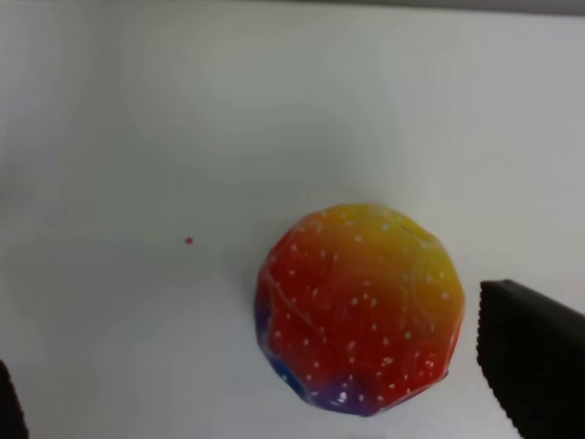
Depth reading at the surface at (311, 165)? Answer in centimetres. I'd estimate 21.0 centimeters.
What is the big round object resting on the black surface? A multicoloured ball, but the surface is whitish.
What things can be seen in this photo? A red, yellow and blue dimpled ball, a small red speck, a pale surface and dark gripper fingers at the edges.
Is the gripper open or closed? It is open.
